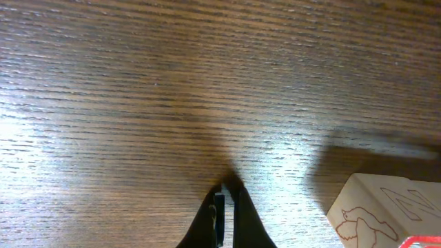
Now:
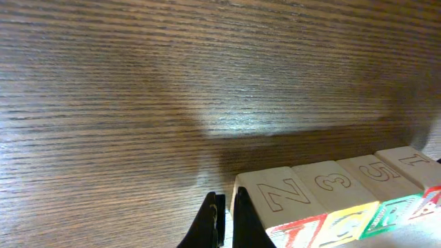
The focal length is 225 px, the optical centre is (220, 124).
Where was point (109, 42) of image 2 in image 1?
[260, 40]
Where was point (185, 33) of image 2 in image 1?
[330, 35]
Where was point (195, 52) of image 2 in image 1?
[335, 55]
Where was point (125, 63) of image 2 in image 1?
[268, 61]
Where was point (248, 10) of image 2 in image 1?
[400, 14]
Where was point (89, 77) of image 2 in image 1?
[234, 72]
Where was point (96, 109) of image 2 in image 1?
[229, 104]
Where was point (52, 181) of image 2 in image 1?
[173, 168]
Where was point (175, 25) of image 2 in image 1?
[324, 27]
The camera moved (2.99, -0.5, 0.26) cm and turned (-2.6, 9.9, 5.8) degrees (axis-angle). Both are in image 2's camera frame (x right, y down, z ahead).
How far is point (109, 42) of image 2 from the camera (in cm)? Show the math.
Match in image 1: (260, 40)
Lens distortion: small
Without the rotation = (260, 40) rotated by (2.6, -9.9, -5.8) degrees = (212, 28)
Disparity in x = 212 − 109 = 103 px
Pixels from centre = 212 − 220 = -8 px
Depth = (focal length × move right − pixels from centre × move ahead) / disparity = (225 × 2.99 − (-8) × 0.26) / 103 = (672.75 − (-2.08)) / 103 = 674.83 / 103 = 6.6 cm
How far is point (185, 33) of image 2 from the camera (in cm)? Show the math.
Match in image 1: (330, 35)
Lens distortion: small
Without the rotation = (330, 35) rotated by (2.6, -9.9, -5.8) degrees = (277, 21)
Disparity in x = 277 − 185 = 92 px
Pixels from centre = 277 − 220 = 57 px
Depth = (focal length × move right − pixels from centre × move ahead) / disparity = (225 × 2.99 − 57 × 0.26) / 92 = (672.75 − 14.82) / 92 = 657.93 / 92 = 7.2 cm
